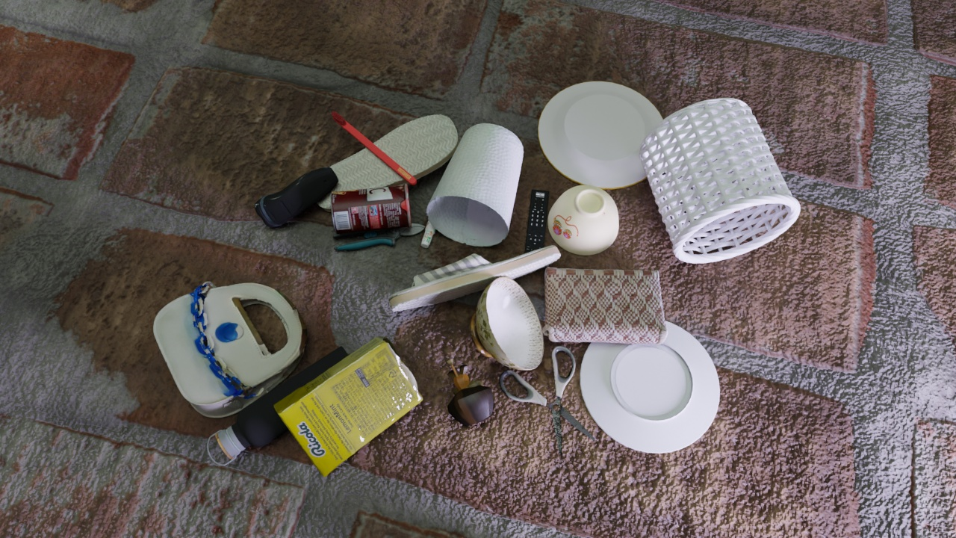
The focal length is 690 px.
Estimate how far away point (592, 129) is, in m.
1.195
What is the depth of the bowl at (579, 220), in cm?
110.7
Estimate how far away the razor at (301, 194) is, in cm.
111.8
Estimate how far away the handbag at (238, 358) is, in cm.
100.9
